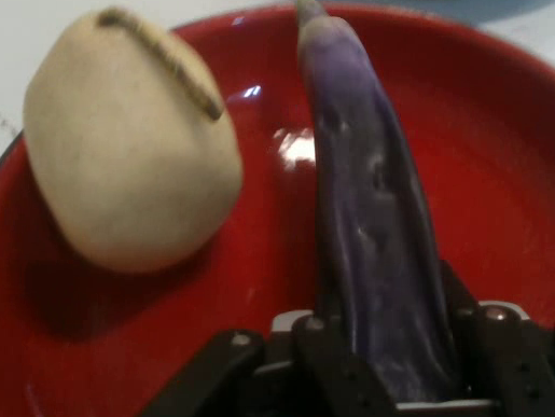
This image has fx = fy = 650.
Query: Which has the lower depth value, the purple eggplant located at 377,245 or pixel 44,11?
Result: purple eggplant located at 377,245
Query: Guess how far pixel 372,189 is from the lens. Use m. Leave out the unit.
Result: 0.178
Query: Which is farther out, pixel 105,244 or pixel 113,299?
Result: pixel 113,299
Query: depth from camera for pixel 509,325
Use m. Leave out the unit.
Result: 0.131
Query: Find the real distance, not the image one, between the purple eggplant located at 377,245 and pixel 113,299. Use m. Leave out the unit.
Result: 0.108
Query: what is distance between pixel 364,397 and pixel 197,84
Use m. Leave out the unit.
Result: 0.107
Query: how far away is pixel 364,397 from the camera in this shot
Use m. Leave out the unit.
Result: 0.110
